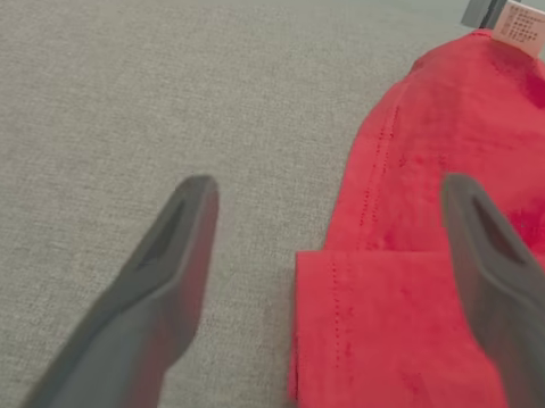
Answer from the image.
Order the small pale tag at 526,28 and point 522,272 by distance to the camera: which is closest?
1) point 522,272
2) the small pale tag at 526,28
1
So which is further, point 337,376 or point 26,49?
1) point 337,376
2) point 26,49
2
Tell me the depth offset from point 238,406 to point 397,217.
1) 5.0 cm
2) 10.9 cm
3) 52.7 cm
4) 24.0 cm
1
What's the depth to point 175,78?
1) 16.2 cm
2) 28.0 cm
2
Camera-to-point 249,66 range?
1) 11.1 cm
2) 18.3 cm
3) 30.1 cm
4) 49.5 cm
3
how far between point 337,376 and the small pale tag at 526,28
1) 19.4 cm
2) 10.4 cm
1
